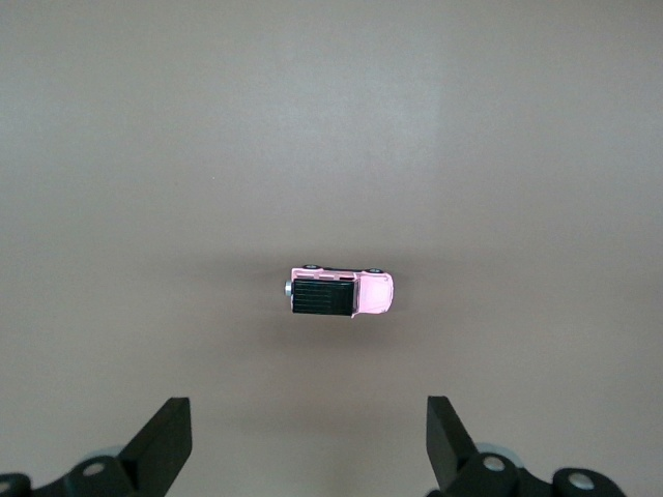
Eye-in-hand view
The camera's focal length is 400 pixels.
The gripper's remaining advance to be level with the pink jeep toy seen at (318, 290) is 29.5 centimeters.
